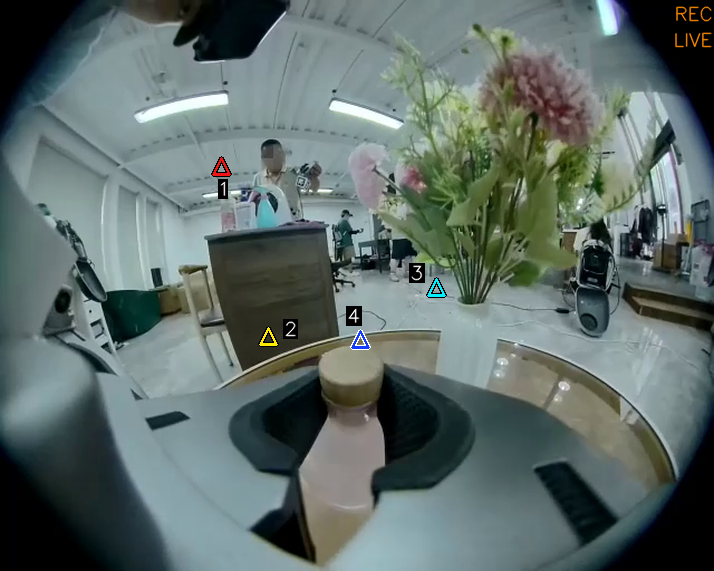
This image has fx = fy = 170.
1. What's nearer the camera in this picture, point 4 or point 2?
Point 4.
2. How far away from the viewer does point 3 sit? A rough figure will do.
231cm.
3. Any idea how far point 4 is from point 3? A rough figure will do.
225cm.
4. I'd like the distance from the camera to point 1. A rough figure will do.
258cm.
